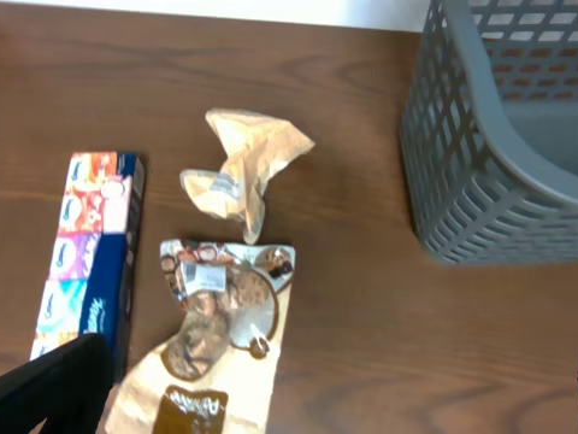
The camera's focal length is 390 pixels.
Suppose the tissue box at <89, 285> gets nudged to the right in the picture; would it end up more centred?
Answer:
yes
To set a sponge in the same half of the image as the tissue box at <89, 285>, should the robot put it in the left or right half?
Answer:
left
